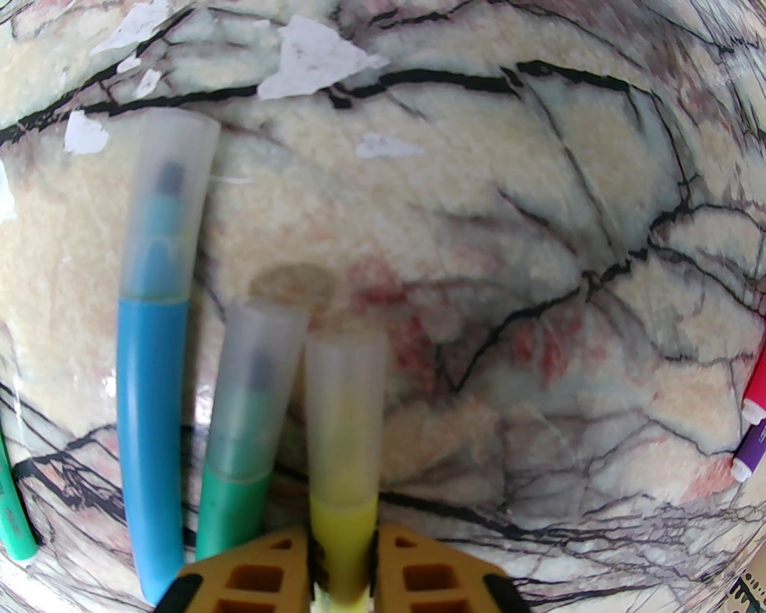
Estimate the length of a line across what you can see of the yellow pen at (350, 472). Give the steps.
True size ~ 1.5 cm
Opposite edges: (307, 472), (379, 472)
Size in the image = 379 - 307 = 72 px
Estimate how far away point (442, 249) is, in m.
0.079
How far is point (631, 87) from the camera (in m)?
0.070
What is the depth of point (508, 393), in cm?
8.6
